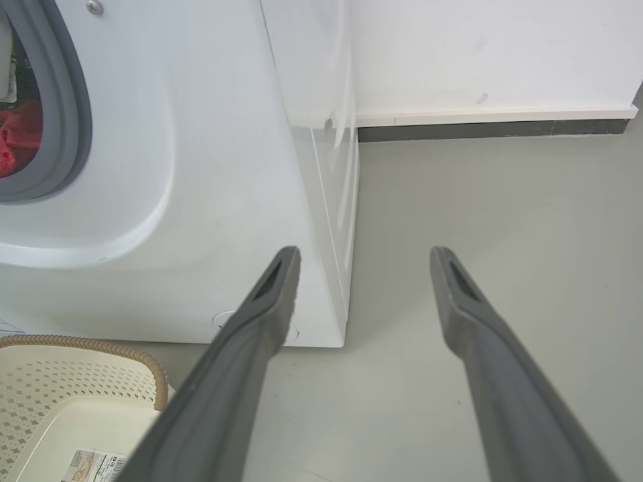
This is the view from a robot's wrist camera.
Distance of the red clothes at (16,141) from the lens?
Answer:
34.6 cm
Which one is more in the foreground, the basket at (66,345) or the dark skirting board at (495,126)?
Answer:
the basket
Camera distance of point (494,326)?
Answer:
7.4 cm
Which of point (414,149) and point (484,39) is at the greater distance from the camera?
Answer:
point (414,149)
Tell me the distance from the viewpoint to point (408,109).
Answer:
81.2 cm
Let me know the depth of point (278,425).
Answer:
46.6 cm
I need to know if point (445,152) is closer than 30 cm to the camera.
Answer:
no
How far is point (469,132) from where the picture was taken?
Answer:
81.5 cm
